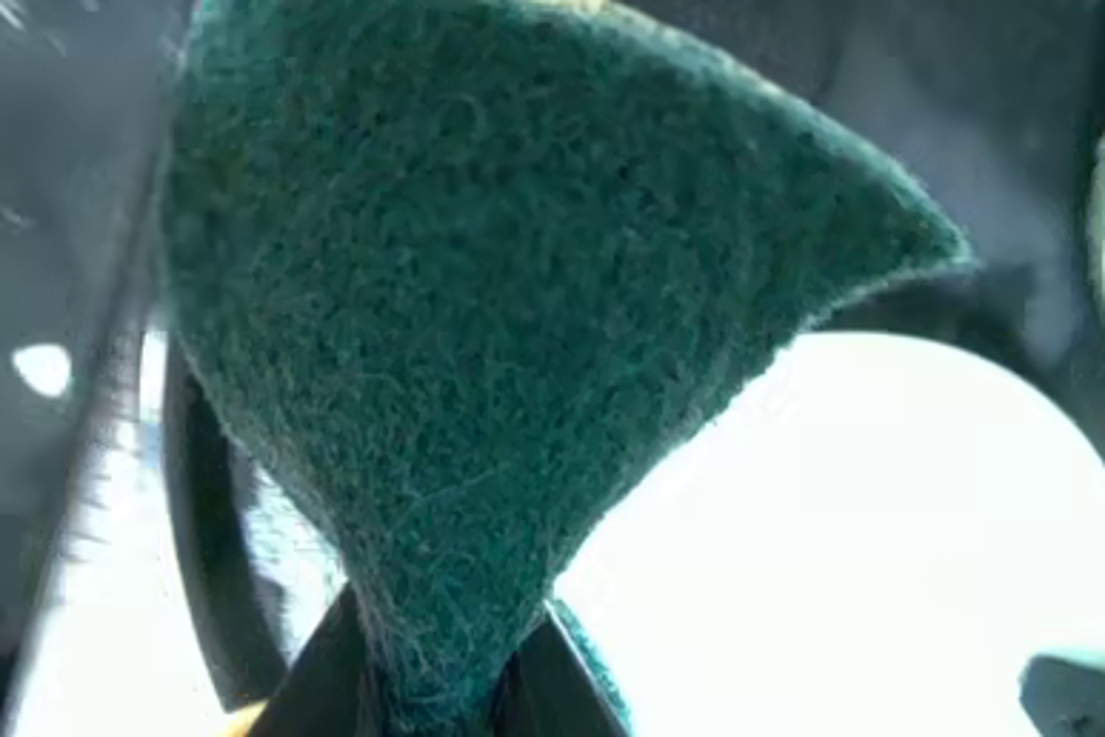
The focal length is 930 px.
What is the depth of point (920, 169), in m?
0.205
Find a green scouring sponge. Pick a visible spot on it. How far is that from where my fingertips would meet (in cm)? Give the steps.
Where the fingertips would meet: pixel (428, 626), depth ≈ 9.5 cm
Green scouring sponge: pixel (518, 221), depth ≈ 7.1 cm
Ahead = object depth - fingertip depth = 7.1 - 9.5 = -2.4 cm
Right of the fingertips ≈ 0.7 cm
Down from the fingertips ≈ -4.0 cm
Total distance = √(ahead² + right² + down²) = √((-2.4)² + 0.7² + (-4.0)²) = 4.7 cm
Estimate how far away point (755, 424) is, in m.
0.213
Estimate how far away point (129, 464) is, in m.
0.195
